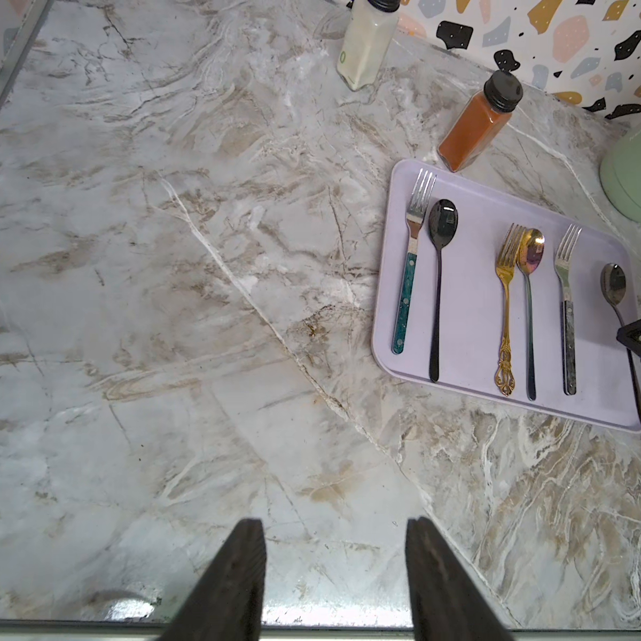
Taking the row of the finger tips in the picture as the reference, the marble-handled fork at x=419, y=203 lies above it.
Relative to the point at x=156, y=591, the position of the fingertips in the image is higher.
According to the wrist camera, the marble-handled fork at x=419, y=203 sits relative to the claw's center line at 0.8 inches up.
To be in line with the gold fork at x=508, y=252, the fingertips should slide 8.4 inches to the right.
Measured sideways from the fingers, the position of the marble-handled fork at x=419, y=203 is 3.8 inches to the right.
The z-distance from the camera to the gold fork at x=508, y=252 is 18.0 inches.
